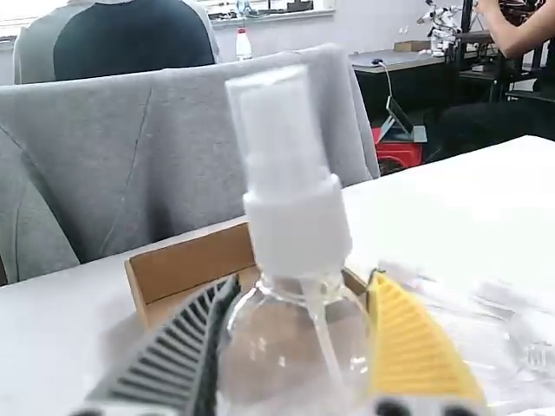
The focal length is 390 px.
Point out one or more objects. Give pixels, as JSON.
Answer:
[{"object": "clear bottle", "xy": [291, 355]}]

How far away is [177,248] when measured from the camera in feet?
1.212

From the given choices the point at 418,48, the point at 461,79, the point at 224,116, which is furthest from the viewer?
the point at 418,48

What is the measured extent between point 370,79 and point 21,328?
1985 mm

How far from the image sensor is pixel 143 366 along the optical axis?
0.086m

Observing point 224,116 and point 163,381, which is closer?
point 163,381

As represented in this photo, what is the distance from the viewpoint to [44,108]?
427mm

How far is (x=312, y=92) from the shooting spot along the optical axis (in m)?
0.553

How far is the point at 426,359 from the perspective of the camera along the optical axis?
3.46 inches

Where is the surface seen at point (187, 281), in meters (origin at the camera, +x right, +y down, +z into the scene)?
(-0.088, 0.071, 0.383)

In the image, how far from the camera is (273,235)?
0.310 ft

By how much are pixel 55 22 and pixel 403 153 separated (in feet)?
4.486

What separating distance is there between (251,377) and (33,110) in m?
0.442

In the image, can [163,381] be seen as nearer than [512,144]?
Yes

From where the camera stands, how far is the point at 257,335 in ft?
0.336

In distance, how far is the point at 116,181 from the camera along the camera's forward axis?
47.5 centimetres

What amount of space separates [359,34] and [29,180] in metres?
2.428

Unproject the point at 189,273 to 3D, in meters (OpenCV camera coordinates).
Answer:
(-0.086, 0.063, 0.381)
